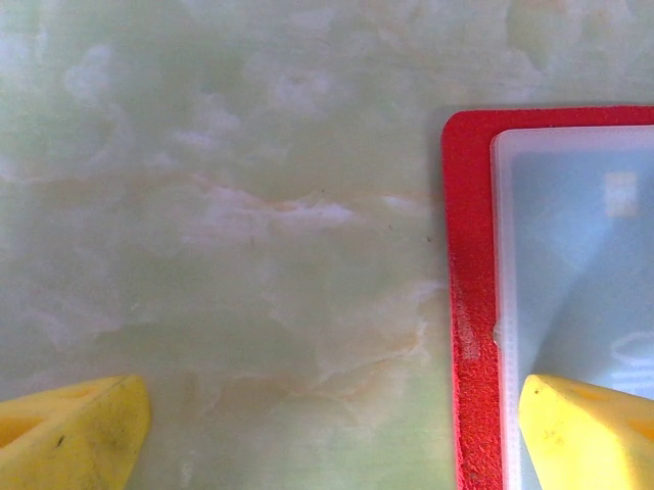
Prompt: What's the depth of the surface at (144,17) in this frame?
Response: Maybe 9.7 centimetres.

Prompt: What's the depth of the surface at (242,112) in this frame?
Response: Maybe 9.8 centimetres.

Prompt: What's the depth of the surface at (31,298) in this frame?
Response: Maybe 9.3 centimetres.

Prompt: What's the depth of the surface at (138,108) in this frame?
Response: Maybe 9.6 centimetres.

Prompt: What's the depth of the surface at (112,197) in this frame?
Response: Maybe 9.5 centimetres.

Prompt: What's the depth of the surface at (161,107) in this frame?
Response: Maybe 9.7 centimetres.

